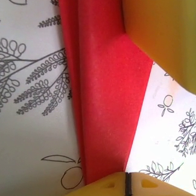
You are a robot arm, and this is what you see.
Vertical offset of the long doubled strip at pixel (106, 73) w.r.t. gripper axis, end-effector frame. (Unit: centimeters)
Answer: up: 4.4 centimeters
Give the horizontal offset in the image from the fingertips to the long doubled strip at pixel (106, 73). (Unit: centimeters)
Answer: left: 0.8 centimeters
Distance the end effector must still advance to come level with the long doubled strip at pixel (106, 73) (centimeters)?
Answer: approx. 0.6 centimeters
